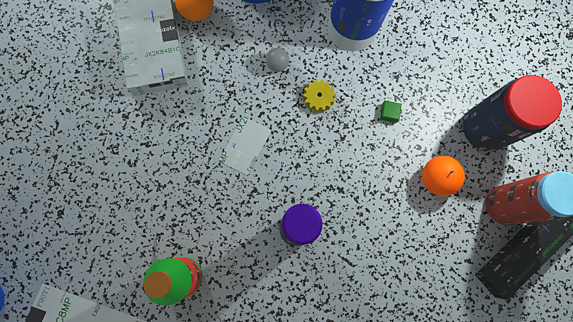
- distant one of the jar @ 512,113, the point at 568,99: point at 568,99
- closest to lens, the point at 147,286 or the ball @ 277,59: point at 147,286
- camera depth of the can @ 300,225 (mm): 561
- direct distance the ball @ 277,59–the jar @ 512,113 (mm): 357
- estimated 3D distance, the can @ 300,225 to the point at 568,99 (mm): 545
